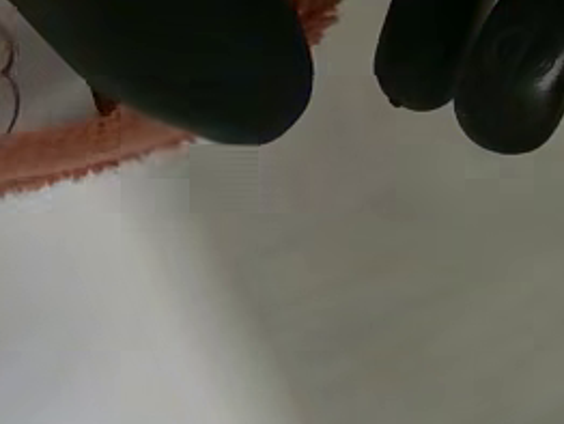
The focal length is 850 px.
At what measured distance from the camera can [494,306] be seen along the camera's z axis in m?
0.567

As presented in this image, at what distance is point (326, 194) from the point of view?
0.585 meters

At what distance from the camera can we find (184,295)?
0.613m

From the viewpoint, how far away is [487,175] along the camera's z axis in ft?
1.800

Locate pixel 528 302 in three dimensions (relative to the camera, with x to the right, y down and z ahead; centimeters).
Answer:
(16.6, 6.1, 55.9)

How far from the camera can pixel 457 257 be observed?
56.7cm

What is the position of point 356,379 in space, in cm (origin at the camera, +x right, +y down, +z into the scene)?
(5.4, 11.9, 60.9)

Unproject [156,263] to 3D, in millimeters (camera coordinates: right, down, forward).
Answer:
(-85, 35, 602)

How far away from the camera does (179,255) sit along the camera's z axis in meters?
0.627

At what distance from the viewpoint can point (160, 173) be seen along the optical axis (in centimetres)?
61.9

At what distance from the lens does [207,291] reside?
628 mm

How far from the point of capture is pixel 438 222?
0.566m
